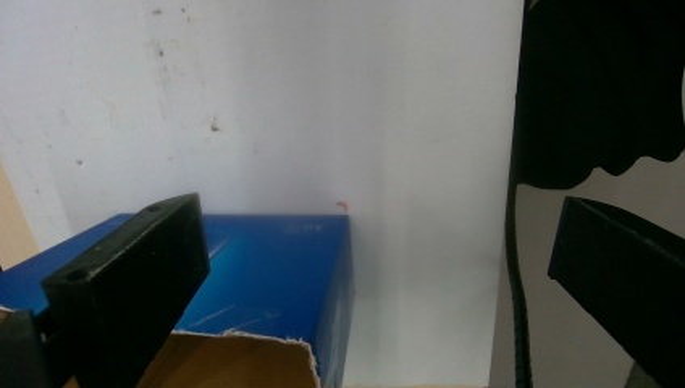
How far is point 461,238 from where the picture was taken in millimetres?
325

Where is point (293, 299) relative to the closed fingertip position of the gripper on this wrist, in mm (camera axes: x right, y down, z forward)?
(-40, 58, 103)

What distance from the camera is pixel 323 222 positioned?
1.050 ft

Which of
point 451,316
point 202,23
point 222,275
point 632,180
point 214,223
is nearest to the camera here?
point 222,275

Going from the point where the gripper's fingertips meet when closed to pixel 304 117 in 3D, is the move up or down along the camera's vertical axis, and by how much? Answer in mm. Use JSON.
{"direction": "up", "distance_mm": 74}

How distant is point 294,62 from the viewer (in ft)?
0.949

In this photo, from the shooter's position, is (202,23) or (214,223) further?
(214,223)

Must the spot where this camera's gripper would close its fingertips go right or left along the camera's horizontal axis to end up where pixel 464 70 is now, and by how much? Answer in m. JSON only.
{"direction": "right", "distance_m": 0.086}

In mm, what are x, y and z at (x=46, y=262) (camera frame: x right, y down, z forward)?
(-227, 52, 266)

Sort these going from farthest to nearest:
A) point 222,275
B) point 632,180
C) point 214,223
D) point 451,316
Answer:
point 632,180 > point 451,316 > point 214,223 > point 222,275

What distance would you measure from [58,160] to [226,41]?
0.725ft

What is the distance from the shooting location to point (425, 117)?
0.292 metres

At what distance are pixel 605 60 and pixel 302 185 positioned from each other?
32.0cm

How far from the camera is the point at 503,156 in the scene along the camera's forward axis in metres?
0.295

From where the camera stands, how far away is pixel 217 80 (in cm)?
30.2

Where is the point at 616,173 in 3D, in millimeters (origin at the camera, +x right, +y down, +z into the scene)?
(326, -25, 415)

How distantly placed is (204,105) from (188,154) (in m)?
0.050

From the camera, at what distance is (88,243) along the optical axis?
0.294 m

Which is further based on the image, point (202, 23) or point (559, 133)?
point (559, 133)

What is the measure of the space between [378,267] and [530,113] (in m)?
0.232

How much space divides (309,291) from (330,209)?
119mm

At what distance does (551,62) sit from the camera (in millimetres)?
360

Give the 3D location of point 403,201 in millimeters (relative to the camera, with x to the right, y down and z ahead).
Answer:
(55, 6, 319)

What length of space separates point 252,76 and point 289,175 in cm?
9.1

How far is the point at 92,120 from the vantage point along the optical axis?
33.1 cm

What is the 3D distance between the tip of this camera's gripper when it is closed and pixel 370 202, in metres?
0.211
